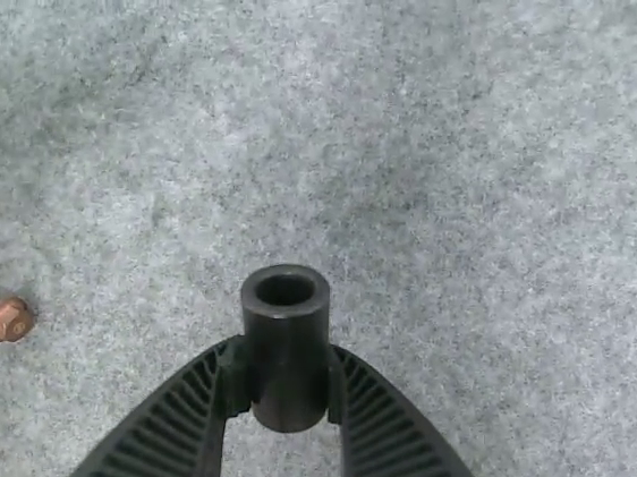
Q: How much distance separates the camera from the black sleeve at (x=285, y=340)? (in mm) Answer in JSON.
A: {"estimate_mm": 111}
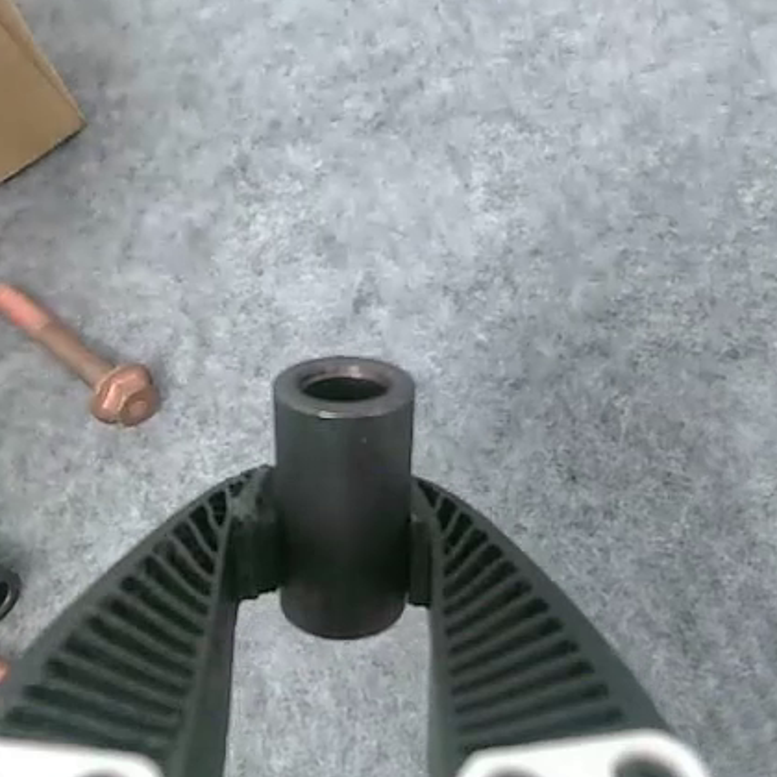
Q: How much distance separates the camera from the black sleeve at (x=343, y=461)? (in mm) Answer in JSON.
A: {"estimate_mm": 100}
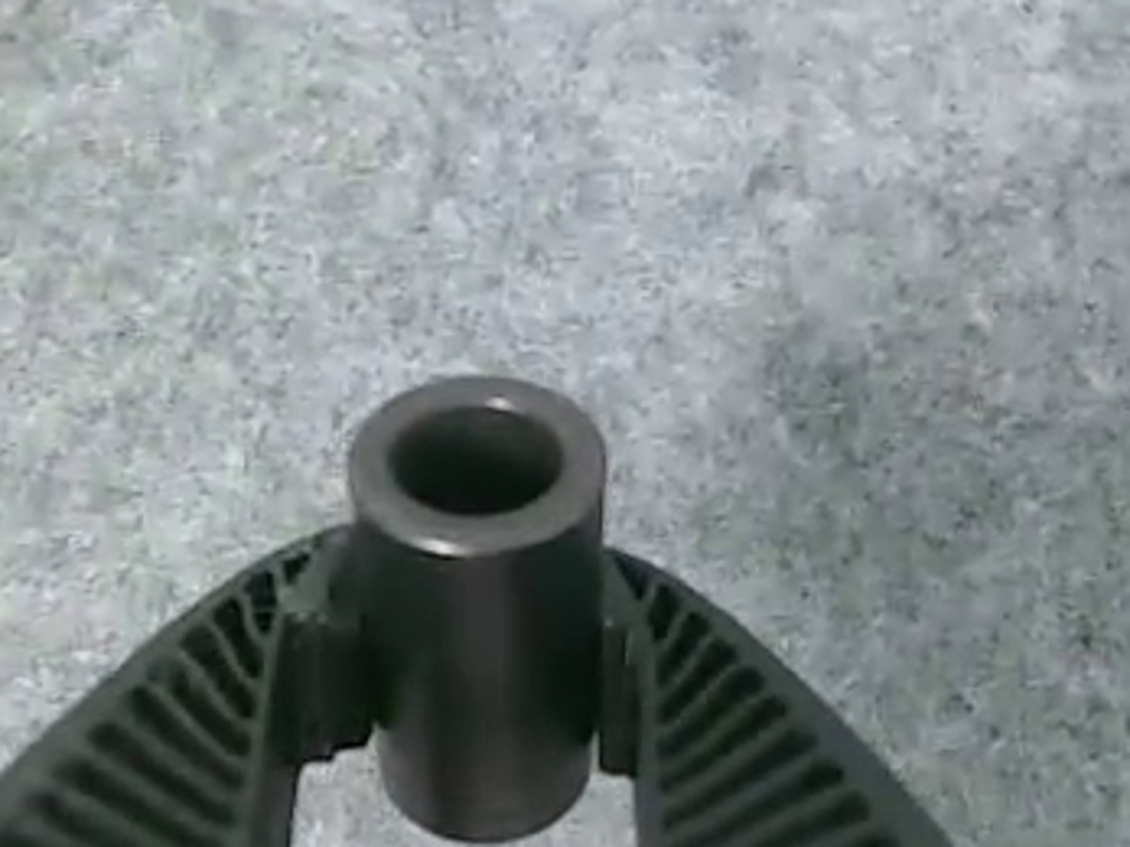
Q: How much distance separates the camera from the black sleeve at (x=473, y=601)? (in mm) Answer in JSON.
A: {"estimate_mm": 111}
